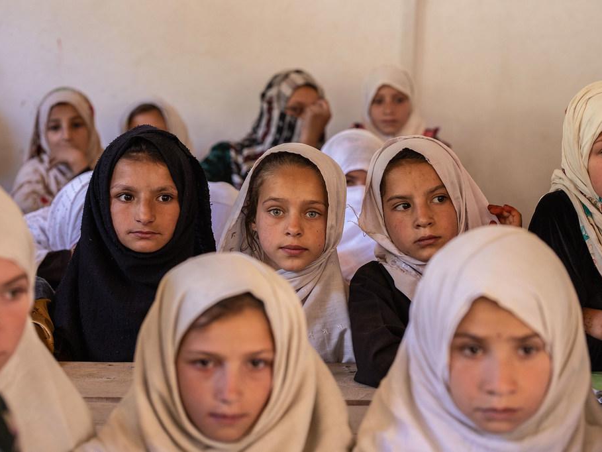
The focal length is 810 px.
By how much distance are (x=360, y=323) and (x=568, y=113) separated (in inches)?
50.8

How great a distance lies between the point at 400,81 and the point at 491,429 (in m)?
4.15

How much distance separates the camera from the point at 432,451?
5.56 ft

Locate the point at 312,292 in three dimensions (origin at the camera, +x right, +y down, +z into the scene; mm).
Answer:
(41, 232, 2838)

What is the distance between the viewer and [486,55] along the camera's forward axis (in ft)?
18.6

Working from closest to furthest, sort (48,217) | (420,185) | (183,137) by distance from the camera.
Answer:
(420,185) → (48,217) → (183,137)

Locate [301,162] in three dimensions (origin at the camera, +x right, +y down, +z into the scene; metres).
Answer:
(0.00, -0.23, 2.91)

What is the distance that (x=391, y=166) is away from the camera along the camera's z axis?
2.88 metres

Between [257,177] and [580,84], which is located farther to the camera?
[580,84]

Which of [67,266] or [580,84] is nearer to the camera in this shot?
[67,266]

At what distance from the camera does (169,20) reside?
18.9 feet

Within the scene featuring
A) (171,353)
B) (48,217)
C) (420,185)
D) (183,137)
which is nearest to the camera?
(171,353)

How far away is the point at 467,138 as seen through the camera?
5841 mm

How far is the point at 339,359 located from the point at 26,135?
385 centimetres

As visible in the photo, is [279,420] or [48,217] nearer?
[279,420]

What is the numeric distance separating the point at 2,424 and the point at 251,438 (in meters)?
0.55

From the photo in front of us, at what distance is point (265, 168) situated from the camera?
2966 mm

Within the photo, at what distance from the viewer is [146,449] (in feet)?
5.61

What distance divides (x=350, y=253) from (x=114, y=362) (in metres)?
1.35

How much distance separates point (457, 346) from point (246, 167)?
403 cm

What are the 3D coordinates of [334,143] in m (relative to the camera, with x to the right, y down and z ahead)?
(0.21, -0.50, 4.95)

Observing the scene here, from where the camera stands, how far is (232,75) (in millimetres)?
5891

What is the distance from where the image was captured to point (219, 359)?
166 centimetres
